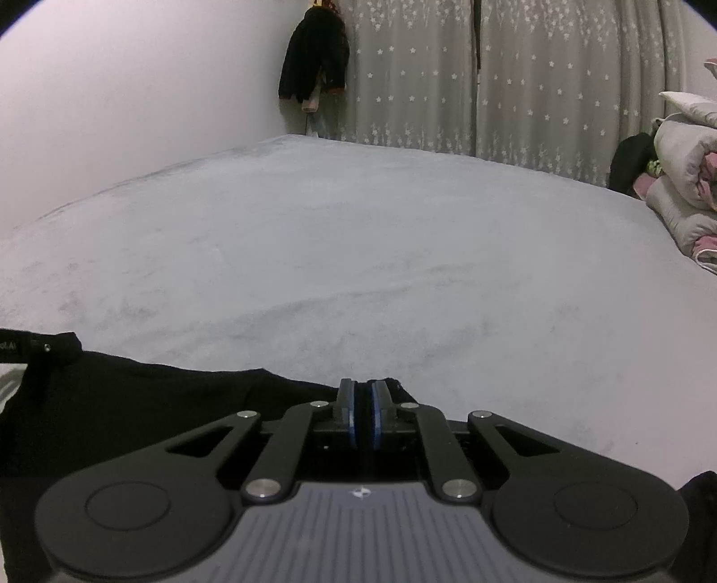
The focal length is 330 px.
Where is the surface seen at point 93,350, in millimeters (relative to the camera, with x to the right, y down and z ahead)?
(-187, 28, 179)

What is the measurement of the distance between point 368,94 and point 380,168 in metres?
1.749

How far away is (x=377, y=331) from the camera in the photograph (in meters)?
0.204

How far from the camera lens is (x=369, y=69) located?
1.868 meters

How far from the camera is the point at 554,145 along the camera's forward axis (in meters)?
1.575

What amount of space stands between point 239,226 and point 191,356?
0.769ft

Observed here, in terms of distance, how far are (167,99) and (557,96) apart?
2.195 m

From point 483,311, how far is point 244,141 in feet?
7.224

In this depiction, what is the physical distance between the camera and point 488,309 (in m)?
0.224

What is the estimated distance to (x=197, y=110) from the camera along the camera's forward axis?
1.498m

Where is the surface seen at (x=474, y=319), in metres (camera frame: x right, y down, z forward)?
(0.076, 0.006, 0.214)

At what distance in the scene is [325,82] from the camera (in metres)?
1.889

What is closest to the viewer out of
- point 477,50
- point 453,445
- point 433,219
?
point 453,445

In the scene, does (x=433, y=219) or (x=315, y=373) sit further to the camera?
(x=433, y=219)

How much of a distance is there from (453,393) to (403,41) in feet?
7.763

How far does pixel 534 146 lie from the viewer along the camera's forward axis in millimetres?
1642

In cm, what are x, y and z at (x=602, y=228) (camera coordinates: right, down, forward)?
(39.5, -13.4, 42.6)

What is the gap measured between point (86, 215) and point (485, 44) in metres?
2.161

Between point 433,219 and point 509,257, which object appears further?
point 433,219

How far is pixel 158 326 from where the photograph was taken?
205mm

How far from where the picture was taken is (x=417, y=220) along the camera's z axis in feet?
1.262

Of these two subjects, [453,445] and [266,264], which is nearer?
[453,445]

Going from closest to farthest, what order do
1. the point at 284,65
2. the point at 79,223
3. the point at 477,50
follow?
the point at 79,223 → the point at 477,50 → the point at 284,65
